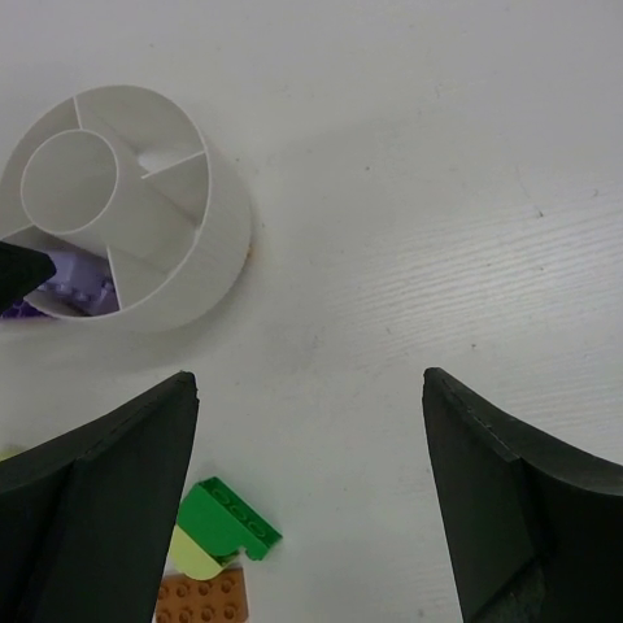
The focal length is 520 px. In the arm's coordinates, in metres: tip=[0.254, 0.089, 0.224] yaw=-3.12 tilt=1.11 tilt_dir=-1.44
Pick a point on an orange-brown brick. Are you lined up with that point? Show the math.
Orange-brown brick: at (187, 600)
Where the gripper would land, going straight down: (388, 409)
Gap right in the picture ≈ -0.138 m
Gap up in the picture ≈ -0.124 m
Picture right, in the arm's axes = (cos(yaw), sin(yaw)) = (cos(-3.12), sin(-3.12)) = (-1.000, -0.022)
Picture up, in the arm's axes = (-sin(yaw), cos(yaw)) = (0.022, -1.000)
Move = gap right × picture right + gap up × picture up = -0.138 × (-1.000, -0.022) + (-0.124) × (0.022, -1.000) = (0.135, 0.127) m
New position = tip + move = (0.254, 0.089) + (0.135, 0.127) = (0.389, 0.216) m
Distance to move = √(0.135² + 0.127²) = 0.185 m
Lined up (within 0.02 m)? 0.185 ≥ 0.02, so no
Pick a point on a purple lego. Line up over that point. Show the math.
Purple lego: at (81, 284)
Where the gripper would land, going straight down: (388, 409)
Gap right in the picture ≈ -0.175 m
Gap up in the picture ≈ 0.075 m
Picture right, in the arm's axes = (cos(yaw), sin(yaw)) = (cos(-3.12), sin(-3.12)) = (-1.000, -0.022)
Picture up, in the arm's axes = (-sin(yaw), cos(yaw)) = (0.022, -1.000)
Move = gap right × picture right + gap up × picture up = -0.175 × (-1.000, -0.022) + 0.075 × (0.022, -1.000) = (0.177, -0.071) m
New position = tip + move = (0.254, 0.089) + (0.177, -0.071) = (0.431, 0.018) m
Distance to move = √(0.177² + (-0.071)²) = 0.191 m
Lined up before moving (within 0.02 m)? 0.191 ≥ 0.02, so no
